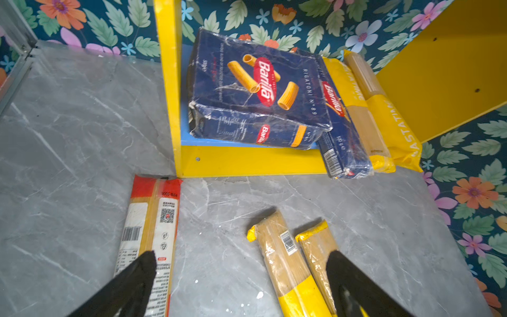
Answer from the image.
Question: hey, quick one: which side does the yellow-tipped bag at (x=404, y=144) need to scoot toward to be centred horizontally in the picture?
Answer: left

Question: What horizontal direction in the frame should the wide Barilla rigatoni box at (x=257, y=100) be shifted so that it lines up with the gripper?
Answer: left

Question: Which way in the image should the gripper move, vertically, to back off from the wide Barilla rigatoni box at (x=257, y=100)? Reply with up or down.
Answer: down

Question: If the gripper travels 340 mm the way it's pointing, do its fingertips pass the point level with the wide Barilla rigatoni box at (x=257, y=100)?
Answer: yes

